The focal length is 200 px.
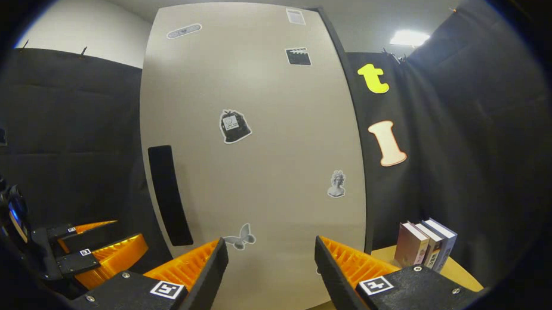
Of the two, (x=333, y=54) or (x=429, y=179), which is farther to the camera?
(x=429, y=179)

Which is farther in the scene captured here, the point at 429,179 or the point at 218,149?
the point at 429,179

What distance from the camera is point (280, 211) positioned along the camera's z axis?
30.5 cm

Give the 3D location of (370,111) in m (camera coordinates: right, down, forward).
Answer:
(0.554, -0.287, 0.983)

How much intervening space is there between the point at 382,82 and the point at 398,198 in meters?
0.834

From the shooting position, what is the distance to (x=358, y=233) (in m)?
0.318

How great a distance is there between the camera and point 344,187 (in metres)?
0.316

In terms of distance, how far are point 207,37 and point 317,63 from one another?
0.728ft

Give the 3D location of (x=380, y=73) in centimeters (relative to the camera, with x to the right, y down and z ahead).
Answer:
(73.6, -63.9, 106.7)

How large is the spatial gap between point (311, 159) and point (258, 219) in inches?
5.63

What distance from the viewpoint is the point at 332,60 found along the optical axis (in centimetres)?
31.4

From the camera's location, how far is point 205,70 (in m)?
0.289

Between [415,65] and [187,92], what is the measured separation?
4.352 ft

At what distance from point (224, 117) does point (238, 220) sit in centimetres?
19.7

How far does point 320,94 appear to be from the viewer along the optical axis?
31.1 cm

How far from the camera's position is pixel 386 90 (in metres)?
1.015

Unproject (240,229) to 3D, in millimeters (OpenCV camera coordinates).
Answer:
(-60, 145, 297)

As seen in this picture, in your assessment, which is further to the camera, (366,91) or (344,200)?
(366,91)

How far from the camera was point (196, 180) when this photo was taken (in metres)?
0.290

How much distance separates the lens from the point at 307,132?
30.9cm

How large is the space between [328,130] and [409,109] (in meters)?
0.995
